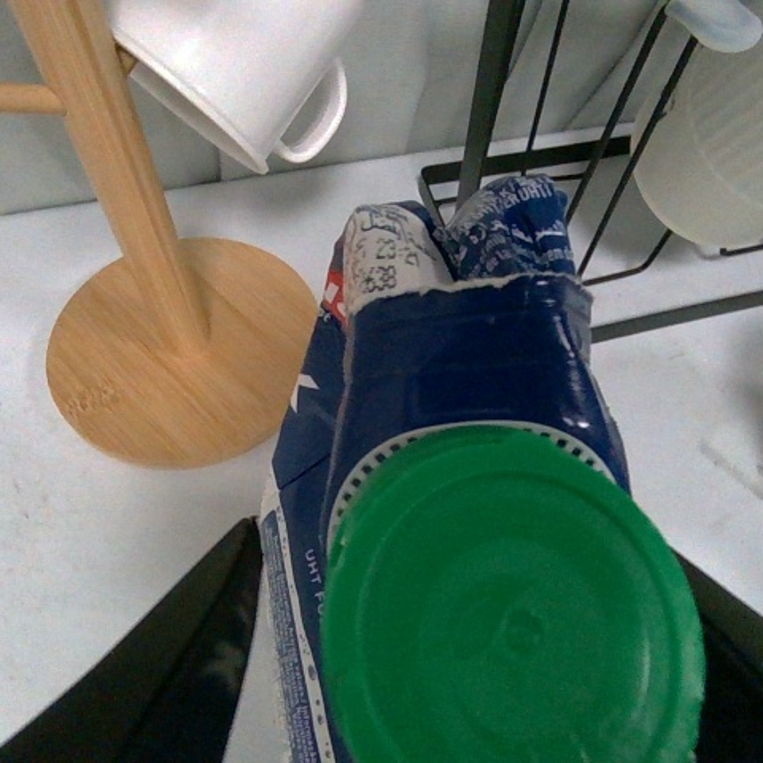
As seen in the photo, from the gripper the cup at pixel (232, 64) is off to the left.
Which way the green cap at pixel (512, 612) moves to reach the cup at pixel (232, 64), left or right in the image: left.
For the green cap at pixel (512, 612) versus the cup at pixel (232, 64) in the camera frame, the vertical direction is down.
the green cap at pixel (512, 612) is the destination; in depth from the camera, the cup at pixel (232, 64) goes closer
